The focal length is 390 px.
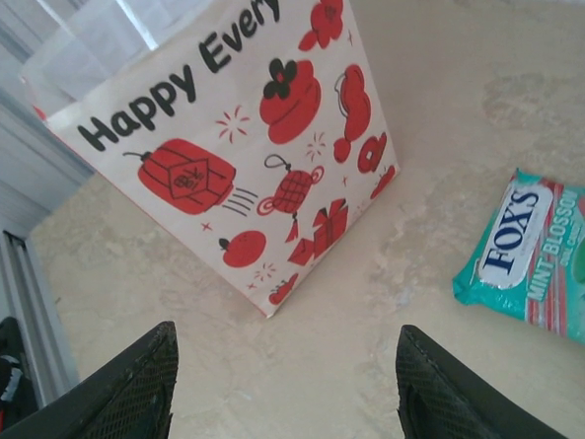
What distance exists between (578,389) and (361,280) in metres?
0.173

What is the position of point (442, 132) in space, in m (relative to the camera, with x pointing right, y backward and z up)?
(0.164, -0.424, 0.095)

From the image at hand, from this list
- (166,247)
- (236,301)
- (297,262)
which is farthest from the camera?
(166,247)

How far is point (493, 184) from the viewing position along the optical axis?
1.210 ft

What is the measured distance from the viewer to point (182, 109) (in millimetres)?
210

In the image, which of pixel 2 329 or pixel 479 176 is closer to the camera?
pixel 479 176

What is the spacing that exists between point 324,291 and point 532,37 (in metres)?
0.380

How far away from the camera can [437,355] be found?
0.078m

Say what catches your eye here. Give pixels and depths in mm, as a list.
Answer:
- bag [239,146]: 244 mm

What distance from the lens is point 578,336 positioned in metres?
0.265

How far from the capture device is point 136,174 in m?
0.222

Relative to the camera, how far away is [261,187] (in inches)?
10.82

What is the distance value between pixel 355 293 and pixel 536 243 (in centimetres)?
15.2

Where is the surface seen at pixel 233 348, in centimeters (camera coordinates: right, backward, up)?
(-5.8, -38.1, -12.7)

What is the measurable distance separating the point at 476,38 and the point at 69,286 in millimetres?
625

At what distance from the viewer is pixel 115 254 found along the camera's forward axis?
20.65 inches

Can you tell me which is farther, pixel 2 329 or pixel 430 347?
pixel 2 329

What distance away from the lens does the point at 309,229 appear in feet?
1.103
